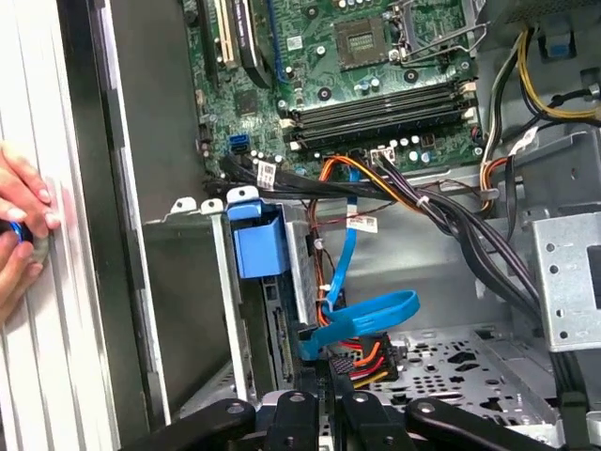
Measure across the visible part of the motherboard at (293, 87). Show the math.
Physical span ~ 24.4 cm
Opposite edges: (195, 89), (474, 86)
Span in the image = sqrt((474 - 195)**2 + (89 - 86)**2) = 279 px
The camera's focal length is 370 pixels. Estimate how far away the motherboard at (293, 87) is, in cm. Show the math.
Distance from the camera = focal length * physical span / span in the image = 370 * 24.4 / 279 = 32.4 cm
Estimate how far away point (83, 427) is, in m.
0.398
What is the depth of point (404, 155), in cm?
31.8
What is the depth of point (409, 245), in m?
0.337
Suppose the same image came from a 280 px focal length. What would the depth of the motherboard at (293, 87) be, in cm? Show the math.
Distance from the camera = focal length * physical span / span in the image = 280 * 24.4 / 279 = 24.5 cm
